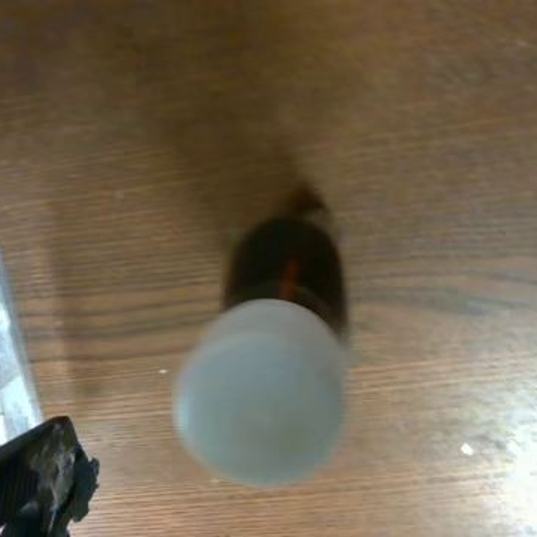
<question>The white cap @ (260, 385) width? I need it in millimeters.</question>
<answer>Approximately 29 millimeters.</answer>
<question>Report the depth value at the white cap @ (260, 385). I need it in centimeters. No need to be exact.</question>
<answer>I'd say 8 centimeters.</answer>
